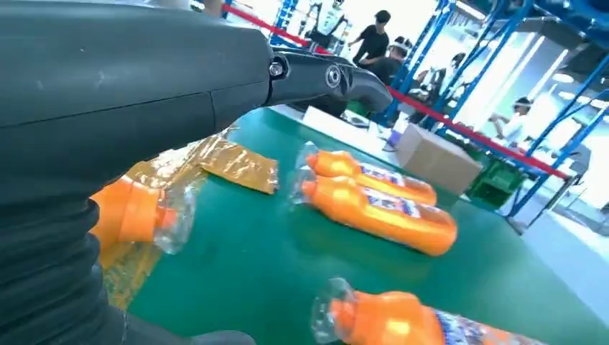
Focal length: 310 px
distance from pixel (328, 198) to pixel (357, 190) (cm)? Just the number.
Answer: 5.1
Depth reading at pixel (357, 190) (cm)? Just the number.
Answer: 50.8
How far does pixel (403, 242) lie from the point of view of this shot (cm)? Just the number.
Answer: 53.9
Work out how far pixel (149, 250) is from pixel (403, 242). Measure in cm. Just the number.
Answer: 40.3
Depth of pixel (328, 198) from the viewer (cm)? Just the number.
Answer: 49.8
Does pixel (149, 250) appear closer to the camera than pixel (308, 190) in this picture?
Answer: yes
